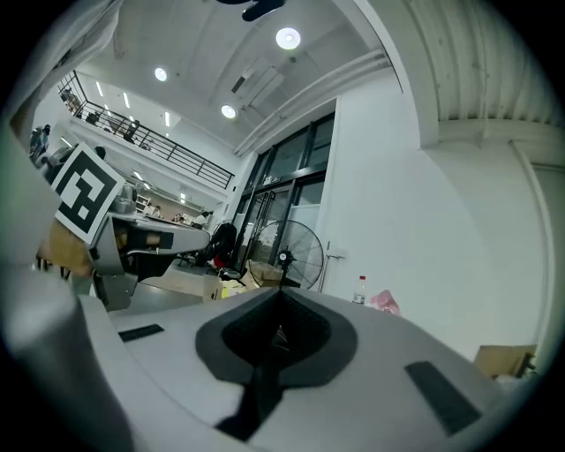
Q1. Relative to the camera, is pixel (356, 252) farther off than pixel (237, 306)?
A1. yes

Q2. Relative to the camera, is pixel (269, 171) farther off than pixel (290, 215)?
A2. yes

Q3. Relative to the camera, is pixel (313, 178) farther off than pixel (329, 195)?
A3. yes

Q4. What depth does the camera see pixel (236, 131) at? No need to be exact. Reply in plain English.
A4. The camera sees pixel (236, 131) at a depth of 4.4 m.

